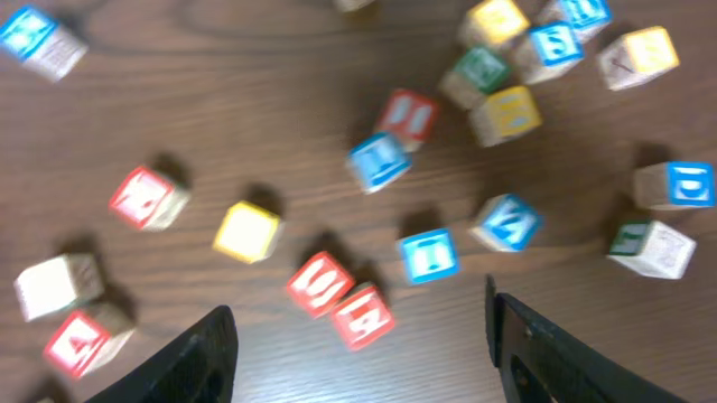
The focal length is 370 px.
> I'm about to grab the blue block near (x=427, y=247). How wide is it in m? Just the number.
0.035
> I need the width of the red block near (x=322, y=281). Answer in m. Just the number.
0.037
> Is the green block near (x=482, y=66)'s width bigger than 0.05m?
no
